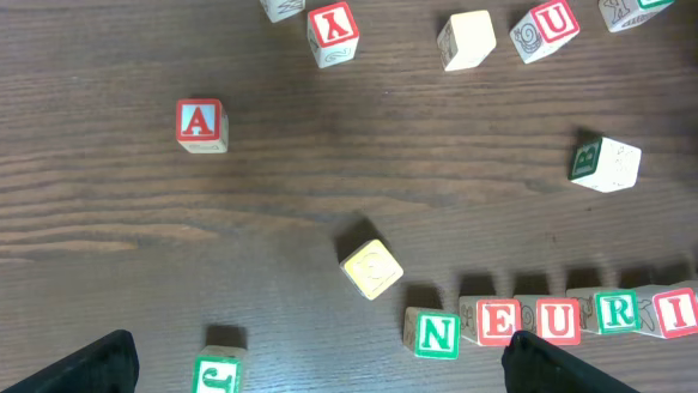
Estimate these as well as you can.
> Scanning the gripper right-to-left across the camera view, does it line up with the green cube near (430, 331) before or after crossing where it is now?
before
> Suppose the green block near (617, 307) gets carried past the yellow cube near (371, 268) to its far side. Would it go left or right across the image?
left
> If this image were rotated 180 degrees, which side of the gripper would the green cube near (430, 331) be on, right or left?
left
